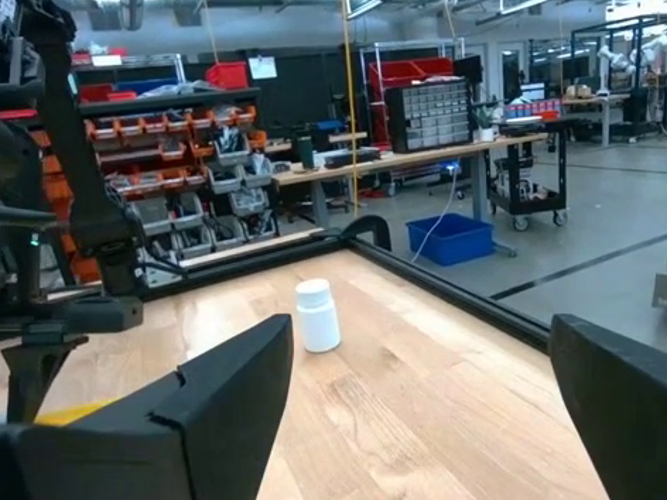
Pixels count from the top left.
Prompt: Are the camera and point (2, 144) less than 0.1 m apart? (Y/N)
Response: N

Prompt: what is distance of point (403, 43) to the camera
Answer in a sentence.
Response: The photo places point (403, 43) at a depth of 4.74 m.

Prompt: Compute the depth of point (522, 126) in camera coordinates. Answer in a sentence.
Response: The z-distance from the camera to point (522, 126) is 2.76 m.

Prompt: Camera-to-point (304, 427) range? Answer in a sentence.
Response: The distance from the camera to point (304, 427) comes out to 0.38 m.

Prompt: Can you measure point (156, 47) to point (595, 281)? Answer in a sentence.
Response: In the real scene, point (156, 47) and point (595, 281) are separated by 4.40 m, point to point.

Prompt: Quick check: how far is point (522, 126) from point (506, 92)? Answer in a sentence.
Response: The distance of point (522, 126) from point (506, 92) is about 2.44 m.

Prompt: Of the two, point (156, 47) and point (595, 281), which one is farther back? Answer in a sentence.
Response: Checking point (156, 47) against point (595, 281), the farther from the camera turns out to be point (156, 47).

